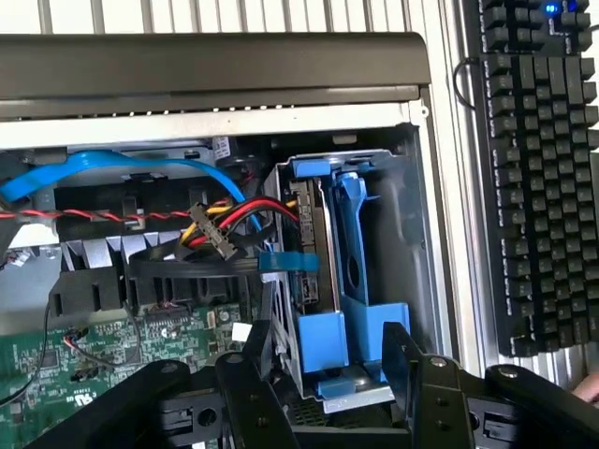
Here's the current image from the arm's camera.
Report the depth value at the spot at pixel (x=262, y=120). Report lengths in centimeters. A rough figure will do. 16 centimeters
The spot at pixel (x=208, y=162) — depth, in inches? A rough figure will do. 8 inches
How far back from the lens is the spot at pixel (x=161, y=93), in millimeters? 150 millimeters
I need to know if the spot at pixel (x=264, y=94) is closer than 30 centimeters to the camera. Yes
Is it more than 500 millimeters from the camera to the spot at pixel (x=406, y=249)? No
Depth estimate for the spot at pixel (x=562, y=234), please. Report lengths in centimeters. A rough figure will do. 35 centimeters
